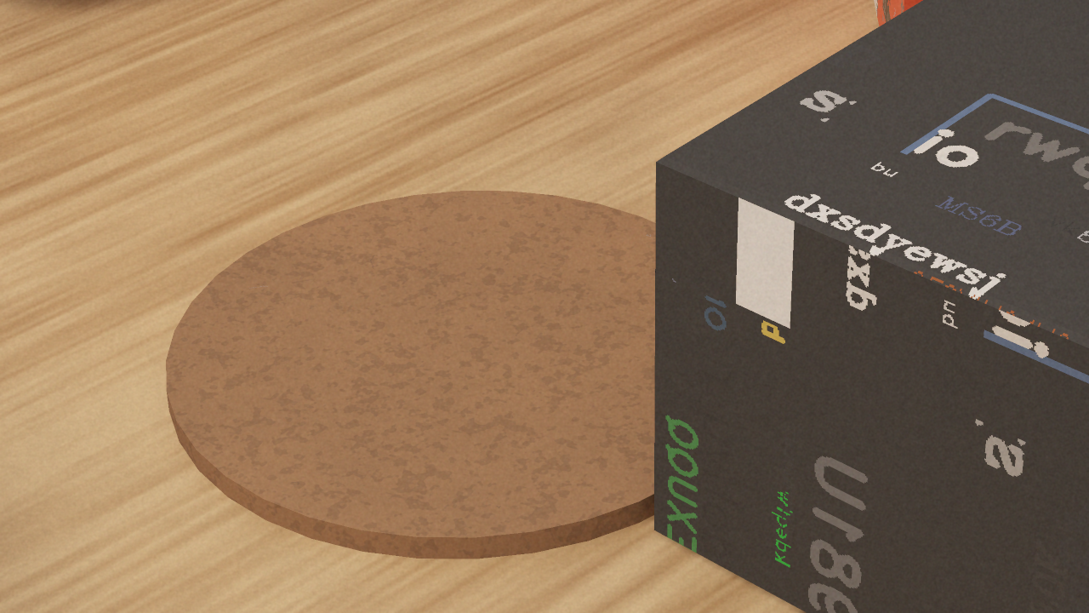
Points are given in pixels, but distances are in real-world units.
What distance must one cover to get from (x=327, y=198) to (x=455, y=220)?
2.8 centimetres

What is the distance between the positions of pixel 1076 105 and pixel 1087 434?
0.059 m

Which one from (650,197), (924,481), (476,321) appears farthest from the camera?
(650,197)

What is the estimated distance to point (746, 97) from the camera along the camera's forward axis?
468 mm

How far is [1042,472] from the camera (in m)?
0.302

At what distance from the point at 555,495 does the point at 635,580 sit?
0.019 meters

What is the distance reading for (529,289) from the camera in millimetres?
408

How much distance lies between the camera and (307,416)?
1.246ft

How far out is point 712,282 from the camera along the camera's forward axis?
328 mm

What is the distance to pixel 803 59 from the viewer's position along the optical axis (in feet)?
1.577

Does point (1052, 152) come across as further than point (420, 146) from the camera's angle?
No

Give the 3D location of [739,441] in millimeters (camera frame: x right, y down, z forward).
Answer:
(27, 19, 338)

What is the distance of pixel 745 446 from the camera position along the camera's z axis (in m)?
0.338

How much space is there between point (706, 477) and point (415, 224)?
0.099m

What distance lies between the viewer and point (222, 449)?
37.3cm

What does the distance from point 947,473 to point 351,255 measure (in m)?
0.137

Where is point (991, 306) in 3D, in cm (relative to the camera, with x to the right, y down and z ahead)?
(5.4, 0.0, 29.6)

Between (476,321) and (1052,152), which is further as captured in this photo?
(476,321)

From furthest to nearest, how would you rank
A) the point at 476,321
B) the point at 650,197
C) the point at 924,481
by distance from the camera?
the point at 650,197, the point at 476,321, the point at 924,481

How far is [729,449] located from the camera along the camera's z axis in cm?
34.0

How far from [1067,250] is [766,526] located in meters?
0.063

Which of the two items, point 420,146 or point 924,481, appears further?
point 420,146

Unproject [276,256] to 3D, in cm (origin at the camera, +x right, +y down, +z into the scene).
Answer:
(-4.6, -0.8, 41.8)
